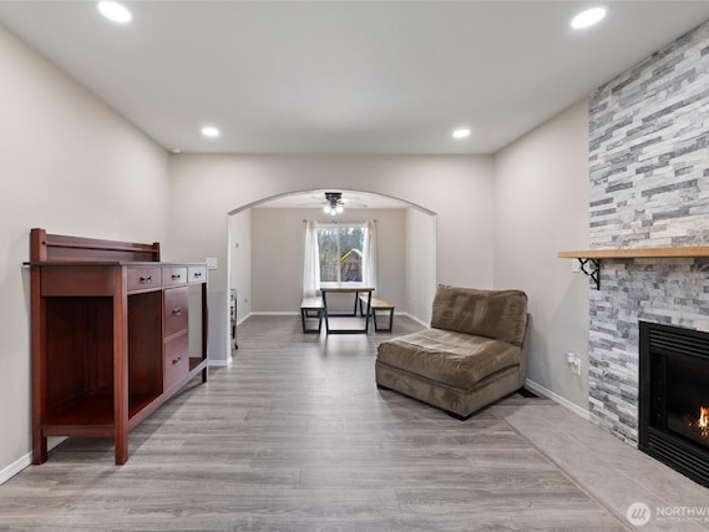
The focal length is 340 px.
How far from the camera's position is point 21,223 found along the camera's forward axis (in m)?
1.85

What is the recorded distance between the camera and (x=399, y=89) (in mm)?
2410

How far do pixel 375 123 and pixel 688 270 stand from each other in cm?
236

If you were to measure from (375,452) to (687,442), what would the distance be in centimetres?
174

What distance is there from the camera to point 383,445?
219 centimetres

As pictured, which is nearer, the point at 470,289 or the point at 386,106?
the point at 386,106

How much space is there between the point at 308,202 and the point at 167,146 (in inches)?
140

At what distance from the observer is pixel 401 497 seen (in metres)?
1.71

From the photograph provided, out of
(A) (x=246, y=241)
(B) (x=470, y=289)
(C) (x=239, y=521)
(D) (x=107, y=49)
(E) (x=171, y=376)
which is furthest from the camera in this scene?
(A) (x=246, y=241)

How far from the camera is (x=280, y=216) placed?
24.5 ft

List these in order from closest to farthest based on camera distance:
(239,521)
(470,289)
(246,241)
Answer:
(239,521), (470,289), (246,241)

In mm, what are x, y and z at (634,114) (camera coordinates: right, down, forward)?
(1778, -967, 2214)

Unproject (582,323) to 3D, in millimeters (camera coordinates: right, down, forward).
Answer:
(1749, 441, 2665)

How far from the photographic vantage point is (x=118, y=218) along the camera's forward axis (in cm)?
278

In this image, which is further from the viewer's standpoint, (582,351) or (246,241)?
(246,241)

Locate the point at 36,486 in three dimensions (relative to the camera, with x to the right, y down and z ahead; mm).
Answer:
(-1681, 1165, 1721)

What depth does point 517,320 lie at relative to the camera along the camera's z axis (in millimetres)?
3090

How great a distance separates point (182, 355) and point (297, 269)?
15.7ft

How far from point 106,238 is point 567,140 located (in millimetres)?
3788

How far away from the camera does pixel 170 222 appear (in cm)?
370

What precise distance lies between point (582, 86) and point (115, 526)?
12.3 ft

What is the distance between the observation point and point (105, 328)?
8.09 ft

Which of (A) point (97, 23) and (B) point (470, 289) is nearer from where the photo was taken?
(A) point (97, 23)
